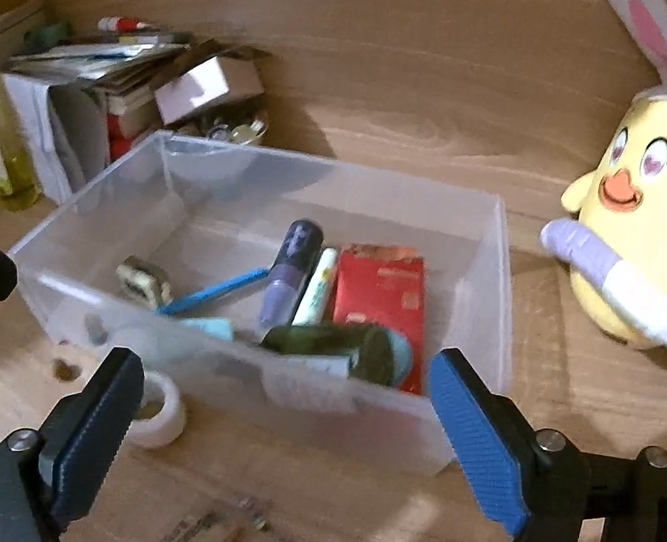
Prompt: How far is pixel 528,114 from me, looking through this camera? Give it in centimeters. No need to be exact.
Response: 31 cm

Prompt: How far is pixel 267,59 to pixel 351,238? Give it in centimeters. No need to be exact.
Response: 19 cm

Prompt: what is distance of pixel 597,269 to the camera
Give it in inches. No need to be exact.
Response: 8 in

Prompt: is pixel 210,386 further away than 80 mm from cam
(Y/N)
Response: Y

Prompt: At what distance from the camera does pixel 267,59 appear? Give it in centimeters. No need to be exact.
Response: 35 cm

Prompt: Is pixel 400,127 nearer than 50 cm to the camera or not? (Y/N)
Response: Y

